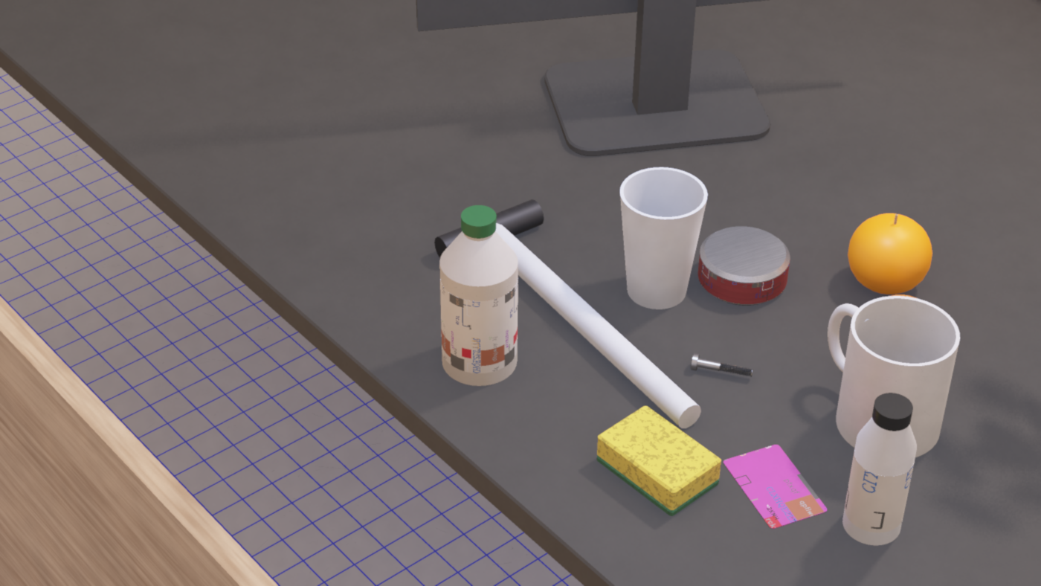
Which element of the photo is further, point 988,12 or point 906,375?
point 988,12

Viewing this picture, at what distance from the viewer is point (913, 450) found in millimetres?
1459

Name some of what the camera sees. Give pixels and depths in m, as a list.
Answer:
- cup (658, 238): 1.675 m
- bottle (479, 302): 1.594 m

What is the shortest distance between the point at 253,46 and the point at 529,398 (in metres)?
0.66

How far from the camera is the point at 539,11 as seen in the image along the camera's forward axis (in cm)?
190.1

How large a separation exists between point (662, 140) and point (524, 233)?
20.6 cm

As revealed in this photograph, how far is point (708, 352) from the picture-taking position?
5.556ft

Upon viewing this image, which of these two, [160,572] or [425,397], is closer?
[160,572]

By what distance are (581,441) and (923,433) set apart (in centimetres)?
29.0

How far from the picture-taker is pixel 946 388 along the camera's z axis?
1559 mm

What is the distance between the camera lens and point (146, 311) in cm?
268.7

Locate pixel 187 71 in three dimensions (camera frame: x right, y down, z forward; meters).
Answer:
(-0.368, -0.245, 2.049)

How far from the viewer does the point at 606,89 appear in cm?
201.0

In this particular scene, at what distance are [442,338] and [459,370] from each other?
1.27 inches

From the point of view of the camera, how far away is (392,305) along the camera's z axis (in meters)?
1.74

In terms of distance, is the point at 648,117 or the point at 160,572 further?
the point at 648,117

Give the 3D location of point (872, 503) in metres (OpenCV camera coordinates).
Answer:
(0.281, 0.168, 1.482)

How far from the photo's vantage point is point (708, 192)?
188.4 cm
